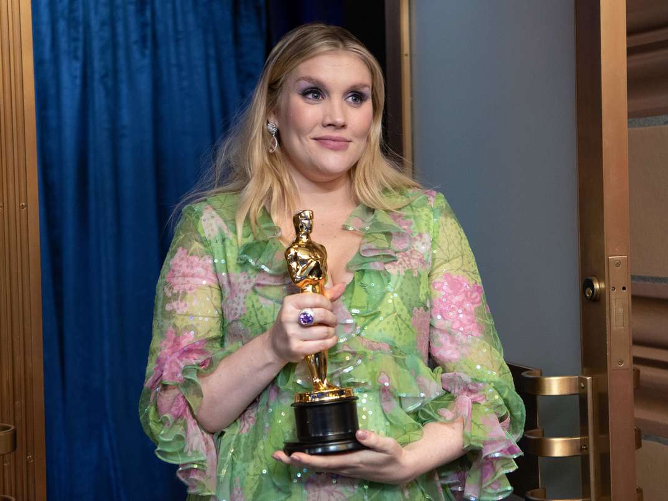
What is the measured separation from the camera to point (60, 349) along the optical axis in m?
2.24

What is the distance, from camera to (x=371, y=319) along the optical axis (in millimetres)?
1628

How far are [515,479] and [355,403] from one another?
0.75 m

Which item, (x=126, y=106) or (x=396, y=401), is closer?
(x=396, y=401)

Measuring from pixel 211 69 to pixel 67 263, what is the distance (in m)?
0.64

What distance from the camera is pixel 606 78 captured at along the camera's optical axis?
166 centimetres

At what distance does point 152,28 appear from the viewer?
2.35 metres

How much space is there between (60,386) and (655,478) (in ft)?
4.66

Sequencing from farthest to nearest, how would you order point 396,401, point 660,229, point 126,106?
point 126,106
point 660,229
point 396,401

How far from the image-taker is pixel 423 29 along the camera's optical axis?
2378mm

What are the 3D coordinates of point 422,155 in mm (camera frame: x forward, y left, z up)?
(2419, -241, 256)

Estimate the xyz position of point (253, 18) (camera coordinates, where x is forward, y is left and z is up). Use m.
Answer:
(2.46, 0.22, 0.63)

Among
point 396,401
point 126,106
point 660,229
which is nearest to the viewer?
point 396,401

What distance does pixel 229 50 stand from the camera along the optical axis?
2444 mm

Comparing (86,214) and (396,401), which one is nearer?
(396,401)

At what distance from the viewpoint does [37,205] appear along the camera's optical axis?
5.71ft

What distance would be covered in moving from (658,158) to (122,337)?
137 centimetres

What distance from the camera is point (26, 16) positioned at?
1.73 m

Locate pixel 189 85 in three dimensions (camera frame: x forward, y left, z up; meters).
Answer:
(2.39, 0.38, 0.44)

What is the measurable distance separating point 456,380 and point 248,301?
1.33 feet

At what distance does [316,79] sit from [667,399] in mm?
1034

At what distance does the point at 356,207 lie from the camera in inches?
70.5

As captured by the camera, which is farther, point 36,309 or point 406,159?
point 406,159
